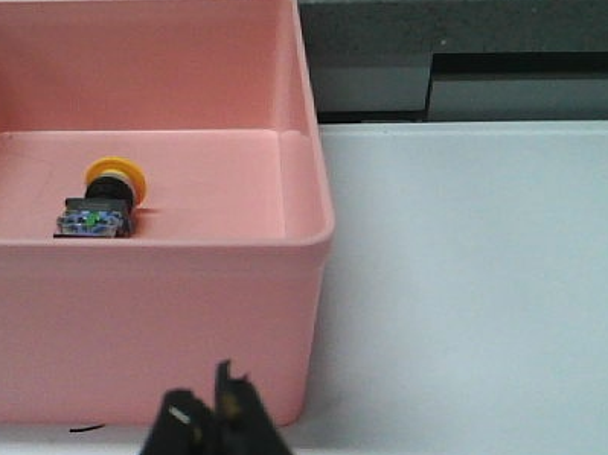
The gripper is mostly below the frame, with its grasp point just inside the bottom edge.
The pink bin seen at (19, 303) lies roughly 18.0 centimeters from the fingertips.
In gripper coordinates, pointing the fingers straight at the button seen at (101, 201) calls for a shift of 6.0 centimeters left and 5.7 centimeters down.
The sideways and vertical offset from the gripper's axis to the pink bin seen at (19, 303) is 7.1 centimeters left and 5.1 centimeters down.
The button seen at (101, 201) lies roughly 31.6 centimeters from the fingertips.
